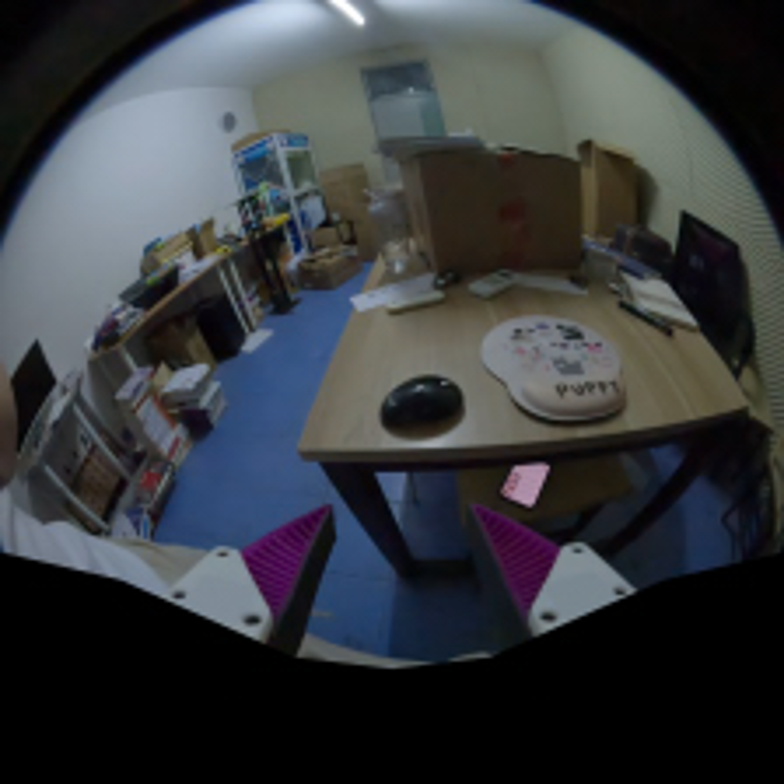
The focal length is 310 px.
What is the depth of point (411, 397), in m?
0.363
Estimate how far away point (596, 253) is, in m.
0.633
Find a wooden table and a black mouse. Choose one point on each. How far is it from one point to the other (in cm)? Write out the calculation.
Wooden table: at (516, 432), depth ≈ 33.3 cm
Black mouse: at (425, 404), depth ≈ 35.8 cm
Gap in the image plane ≈ 11.0 cm
Depth gap = 35.8 − 33.3 = 2.5 cm
Distance = √(gap in the image plane² + depth gap²) = √(11.0² + 2.5²) = 11.3 cm
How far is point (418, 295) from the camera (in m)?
0.619
